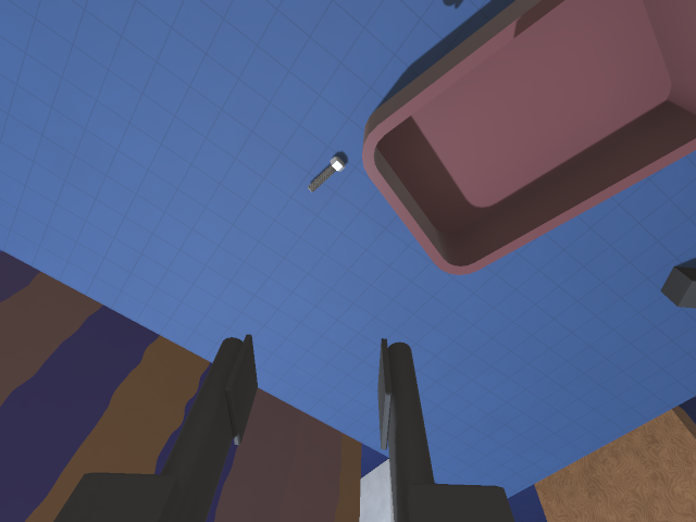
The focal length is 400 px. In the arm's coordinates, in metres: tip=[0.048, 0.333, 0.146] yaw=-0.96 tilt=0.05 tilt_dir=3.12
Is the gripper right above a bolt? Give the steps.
Bolt: at (327, 173)
Spot straight below the gripper: (350, 166)
Error right in the image ≈ -0.016 m
Error up in the image ≈ -0.004 m
Image right, in the arm's axes = (cos(yaw), sin(yaw)) = (cos(-0.96), sin(-0.96)) = (0.574, -0.819)
Image up, in the arm's axes = (-sin(yaw), cos(yaw)) = (0.819, 0.574)
Move = error right × image right + error up × image up = -0.016 × (0.574, -0.819) + (-0.004) × (0.819, 0.574) = (-0.012, 0.011) m
Goal = tip + move = (0.048, 0.333) + (-0.012, 0.011) = (0.036, 0.344) m
Distance to move = √((-0.012)² + 0.011²) = 0.016 m
Lined up (within 0.02 m)? 0.016 < 0.02, so yes
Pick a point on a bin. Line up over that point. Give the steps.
Bin: at (535, 123)
Spot straight below the gripper: (350, 166)
Error right in the image ≈ 0.124 m
Error up in the image ≈ 0.034 m
Image right, in the arm's axes = (cos(yaw), sin(yaw)) = (cos(-0.96), sin(-0.96)) = (0.574, -0.819)
Image up, in the arm's axes = (-sin(yaw), cos(yaw)) = (0.819, 0.574)
Move = error right × image right + error up × image up = 0.124 × (0.574, -0.819) + 0.034 × (0.819, 0.574) = (0.099, -0.082) m
Goal = tip + move = (0.048, 0.333) + (0.099, -0.082) = (0.147, 0.251) m
Distance to move = √(0.099² + (-0.082)²) = 0.129 m
Lined up before the move (within 0.02 m)? 0.129 ≥ 0.02, so no
